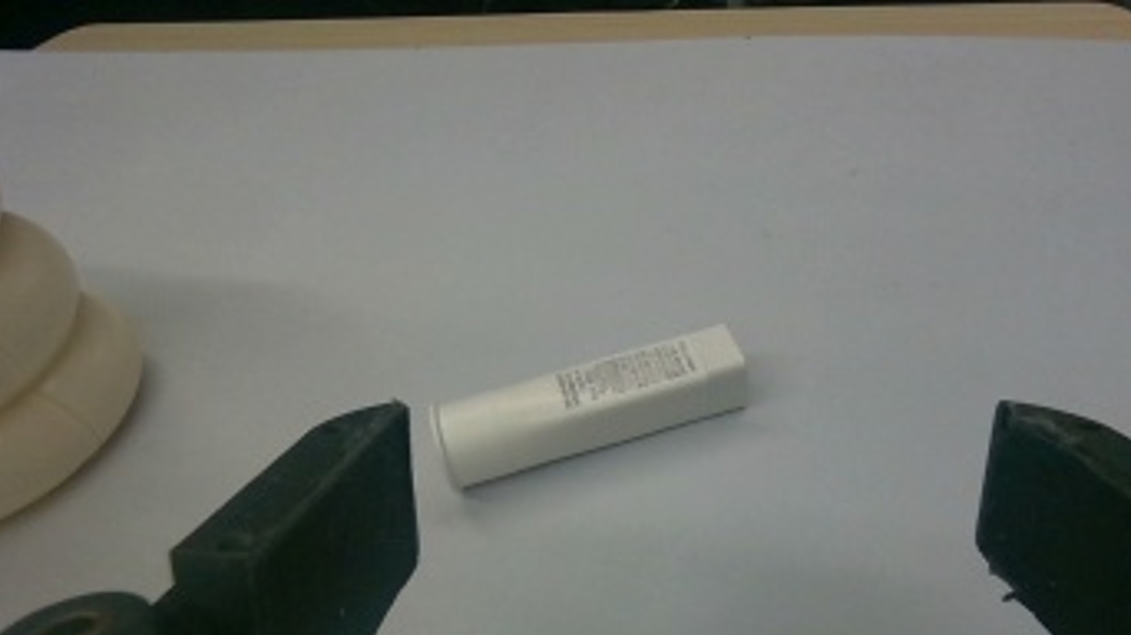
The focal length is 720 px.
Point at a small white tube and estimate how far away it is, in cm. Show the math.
Position in the image: (672, 381)
Edge pixels: (440, 449), (741, 362)
Size in the image = sqrt((741 - 440)**2 + (449 - 362)**2) = 313 px
Physical size ~ 8.5 cm
Depth = focal length * physical size / size in the image = 720 * 8.5 / 313 = 19.6 cm
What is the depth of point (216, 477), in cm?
22.4
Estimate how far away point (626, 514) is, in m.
0.20
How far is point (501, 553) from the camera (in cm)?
19.2
